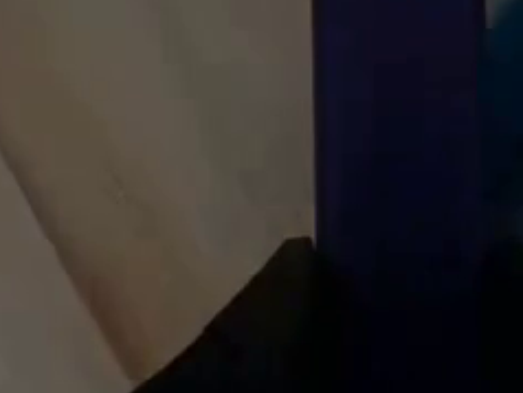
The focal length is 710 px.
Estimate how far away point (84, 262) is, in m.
0.233
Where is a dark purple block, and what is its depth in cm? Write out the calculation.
Position in the image: (396, 18)
Edge pixels: (319, 246), (482, 243)
Span in pixels = sqrt((482 - 319)^2 + (246 - 243)^2) = 163 px
Physical span ≈ 2.2 cm
Depth = focal length * physical span / span in pixels = 710 * 2.2 / 163 = 9.6 cm
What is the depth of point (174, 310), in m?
0.231
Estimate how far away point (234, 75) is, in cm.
22.0
